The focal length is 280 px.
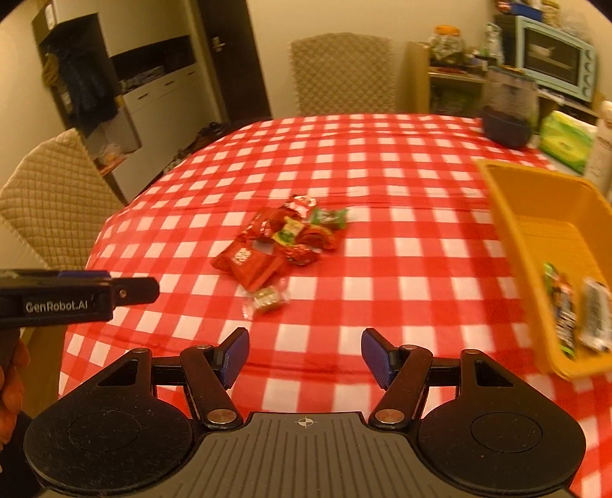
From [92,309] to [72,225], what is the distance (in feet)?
2.98

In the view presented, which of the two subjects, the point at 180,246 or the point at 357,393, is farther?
the point at 180,246

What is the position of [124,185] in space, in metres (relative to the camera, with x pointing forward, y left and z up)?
(1.824, 1.382, 0.609)

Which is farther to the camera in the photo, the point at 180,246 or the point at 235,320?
the point at 180,246

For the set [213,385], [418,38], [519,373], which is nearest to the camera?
[213,385]

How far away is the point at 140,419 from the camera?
5.0cm

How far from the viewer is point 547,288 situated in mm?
217

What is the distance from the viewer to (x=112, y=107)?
5.280 feet

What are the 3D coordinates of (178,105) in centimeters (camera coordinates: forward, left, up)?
(225.5, 121.3, 152.4)

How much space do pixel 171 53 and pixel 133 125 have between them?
42.47 inches

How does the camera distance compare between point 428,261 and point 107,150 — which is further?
point 107,150

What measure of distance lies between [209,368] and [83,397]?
0.04m

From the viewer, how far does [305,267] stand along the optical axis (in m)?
0.30

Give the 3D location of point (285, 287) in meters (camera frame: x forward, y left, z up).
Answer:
(0.288, 0.019, -0.023)

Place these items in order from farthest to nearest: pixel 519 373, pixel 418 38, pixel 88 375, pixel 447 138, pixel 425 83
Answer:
pixel 418 38
pixel 425 83
pixel 447 138
pixel 88 375
pixel 519 373

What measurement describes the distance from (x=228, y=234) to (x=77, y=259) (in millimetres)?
775

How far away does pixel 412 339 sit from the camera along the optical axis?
0.740 feet

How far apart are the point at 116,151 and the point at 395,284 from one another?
240.8 cm

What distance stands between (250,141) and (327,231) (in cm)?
38.1

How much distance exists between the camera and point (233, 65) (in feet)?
8.24

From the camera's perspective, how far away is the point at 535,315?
0.18 meters

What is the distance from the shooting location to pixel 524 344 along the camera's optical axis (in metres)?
0.20

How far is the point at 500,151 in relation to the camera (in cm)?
42.9
